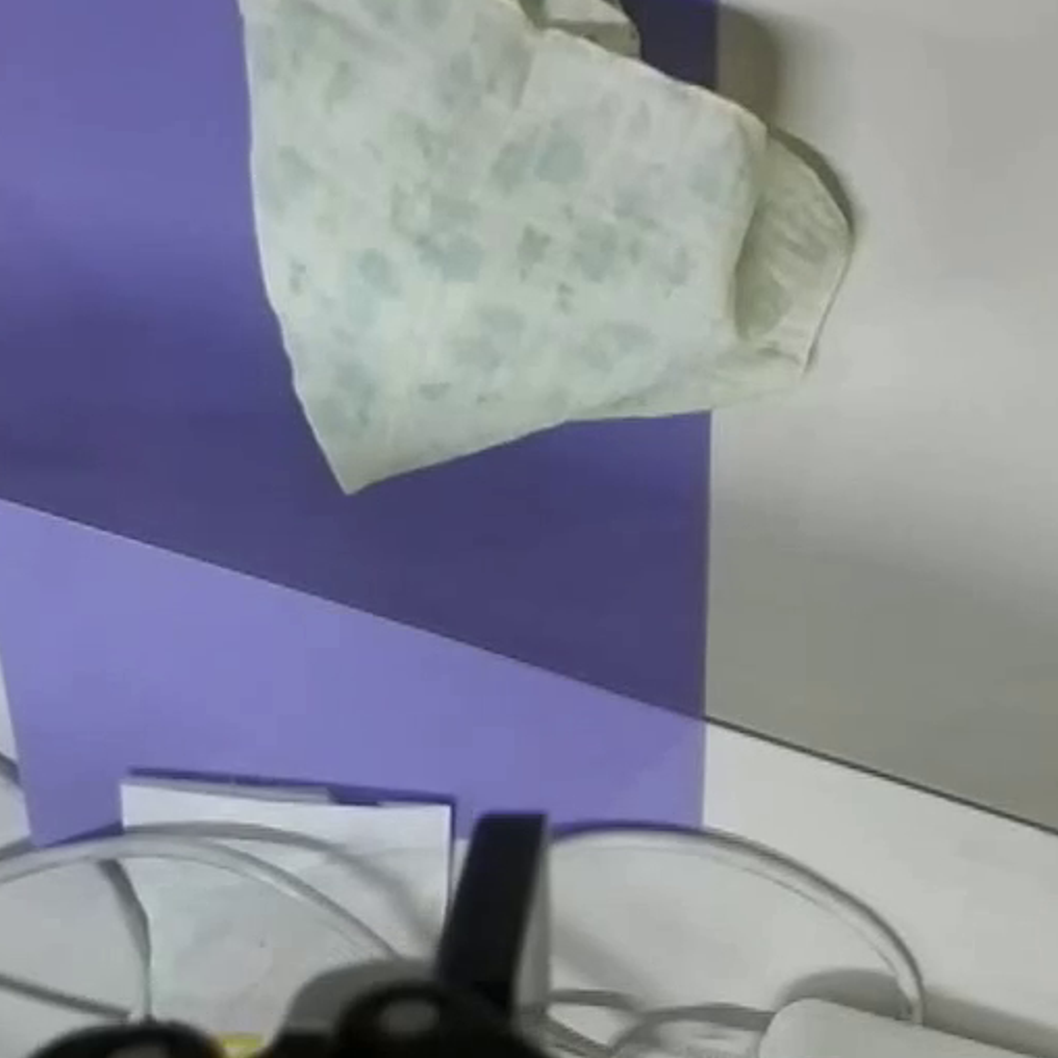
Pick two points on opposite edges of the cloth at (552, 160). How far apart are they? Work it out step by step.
Real span ≈ 14.9 cm
Edge pixels: (255, 229), (754, 114)
Span in the image = √((754 - 255)² + (229 - 114)²) = 512 px
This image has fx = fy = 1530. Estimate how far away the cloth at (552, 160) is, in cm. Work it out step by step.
Distance = focal length × real span / span in the image = 1530 × 14.9 / 512 = 44.5 cm
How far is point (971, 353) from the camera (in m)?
0.504
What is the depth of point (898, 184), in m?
0.476
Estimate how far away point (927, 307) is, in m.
0.495
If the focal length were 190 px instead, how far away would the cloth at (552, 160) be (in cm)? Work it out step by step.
Distance = focal length × real span / span in the image = 190 × 14.9 / 512 = 5.5 cm
